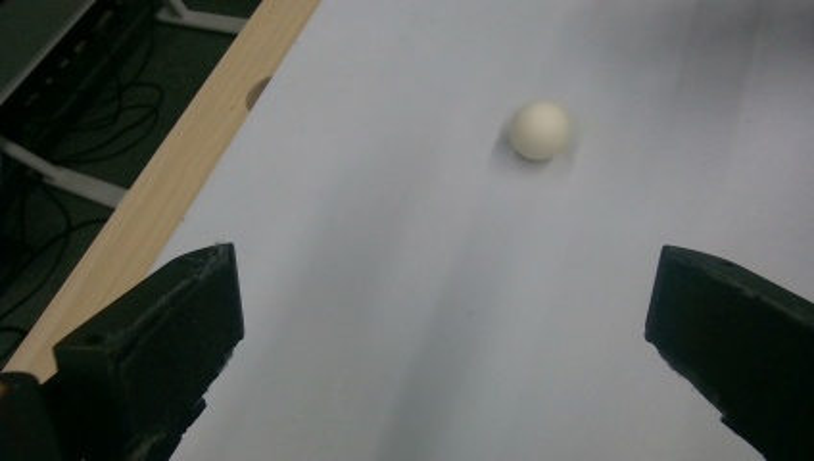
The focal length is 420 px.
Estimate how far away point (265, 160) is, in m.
0.35
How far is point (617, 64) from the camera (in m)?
0.32
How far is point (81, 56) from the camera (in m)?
1.68
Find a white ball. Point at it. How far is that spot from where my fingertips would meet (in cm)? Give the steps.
Where the fingertips would meet: pixel (442, 258), depth ≈ 11.4 cm
White ball: pixel (540, 121), depth ≈ 27.2 cm
Ahead = object depth - fingertip depth = 27.2 - 11.4 = 15.8 cm
Right of the fingertips ≈ 7.8 cm
Down from the fingertips ≈ -7.8 cm
Straight-line distance = sqrt(ahead^2 + right^2 + down^2) = sqrt(15.8^2 + 7.8^2 + (-7.8)^2) = 19.3 cm
